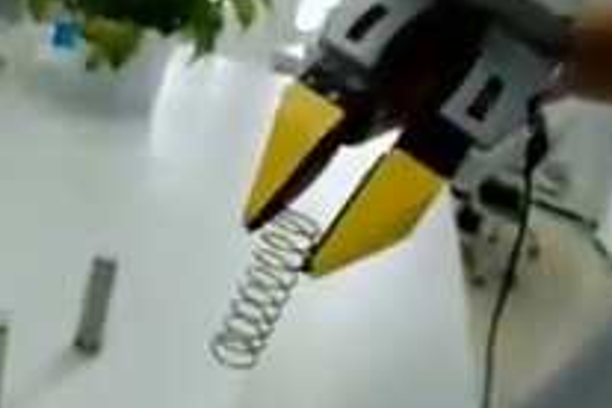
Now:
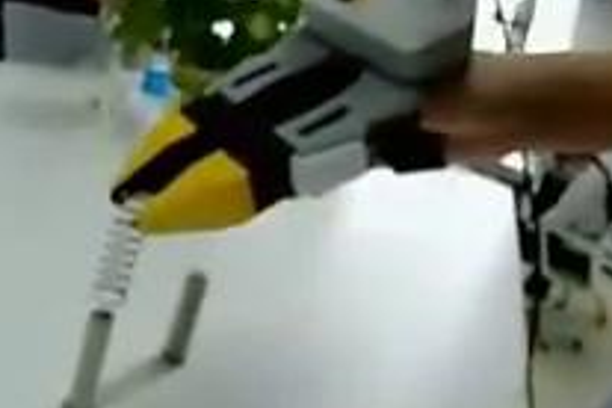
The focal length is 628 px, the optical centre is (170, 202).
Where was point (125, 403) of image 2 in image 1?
[36, 404]
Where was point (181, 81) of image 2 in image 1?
[90, 33]
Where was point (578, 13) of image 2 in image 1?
out of view
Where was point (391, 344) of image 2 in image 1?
[324, 307]
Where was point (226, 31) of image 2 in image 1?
out of view
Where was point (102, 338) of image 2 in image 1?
out of view
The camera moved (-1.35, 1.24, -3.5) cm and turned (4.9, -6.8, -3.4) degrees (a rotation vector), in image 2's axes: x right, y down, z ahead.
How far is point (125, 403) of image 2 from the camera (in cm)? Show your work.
Match in image 1: (36, 404)
Lens distortion: too large to triangulate
Depth ≈ 31.4 cm
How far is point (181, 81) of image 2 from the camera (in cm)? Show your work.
Match in image 1: (90, 33)
Lens distortion: small
Without the rotation = (90, 33) rotated by (-4.9, 6.8, 3.4) degrees = (174, 88)
Parallax in x = 174 - 181 = -7 px, too small to triangulate
Depth ≈ 92.5 cm
